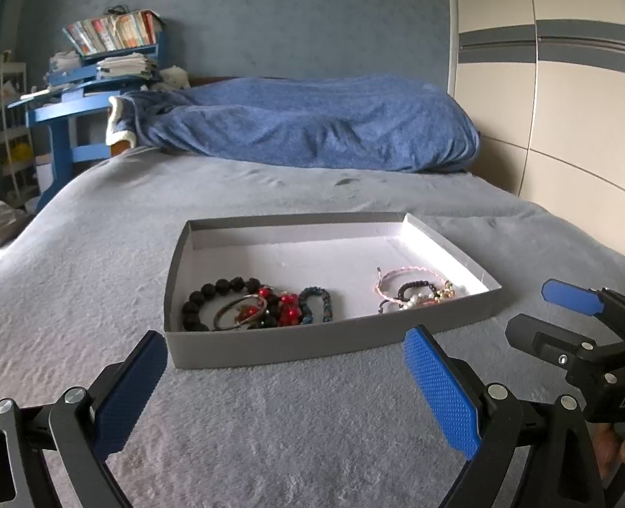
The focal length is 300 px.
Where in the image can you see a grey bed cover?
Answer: (47, 316)
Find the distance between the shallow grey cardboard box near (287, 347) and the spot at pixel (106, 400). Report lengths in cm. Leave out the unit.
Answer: 13.8
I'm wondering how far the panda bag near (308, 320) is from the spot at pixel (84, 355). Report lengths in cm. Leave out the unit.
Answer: not found
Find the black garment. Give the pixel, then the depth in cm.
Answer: not in this picture
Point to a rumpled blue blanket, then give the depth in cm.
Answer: (311, 124), 94.7 centimetres
